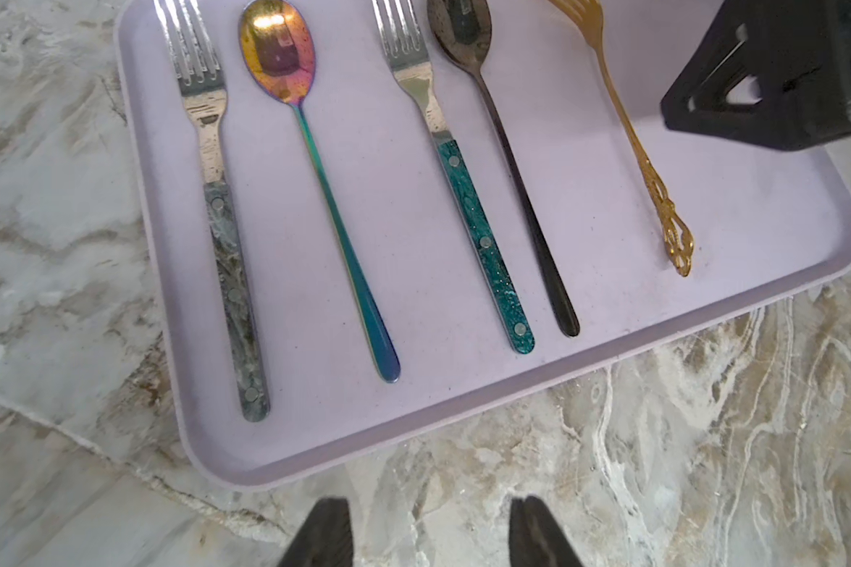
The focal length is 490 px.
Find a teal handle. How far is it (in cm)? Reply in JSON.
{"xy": [486, 249], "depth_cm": 25.6}
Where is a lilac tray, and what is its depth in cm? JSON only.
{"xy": [771, 213], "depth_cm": 28.7}
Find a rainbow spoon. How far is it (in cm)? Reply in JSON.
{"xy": [274, 35], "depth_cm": 26.4}
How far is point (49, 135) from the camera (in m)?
0.261
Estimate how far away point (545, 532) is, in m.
0.081
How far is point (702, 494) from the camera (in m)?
0.244
